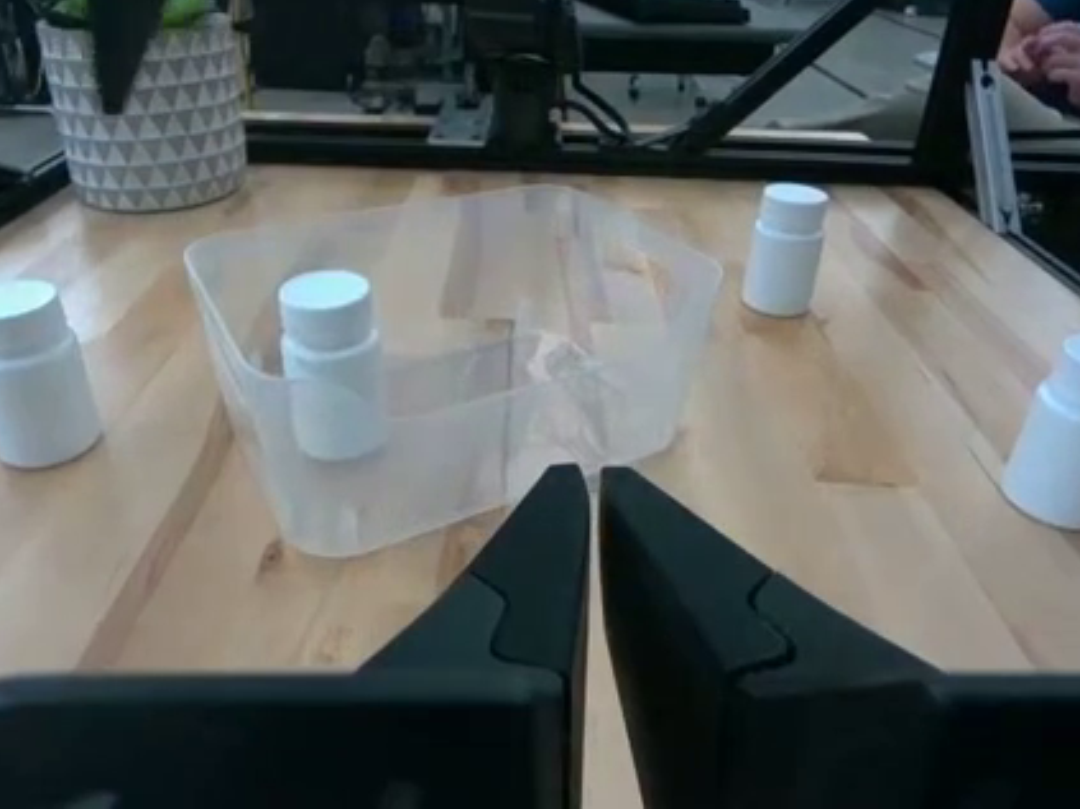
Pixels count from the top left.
Width across the white cap at [325, 297], please. 1.3 inches
Tell me the distance between the white cap at [325, 297] and the bottle at [37, 404]. 5.2 inches
How far off is the bottle at [37, 404] from whoever took this picture? 13.3 inches
How far from the camera would you say the white cap at [325, 297] is? 12.5 inches
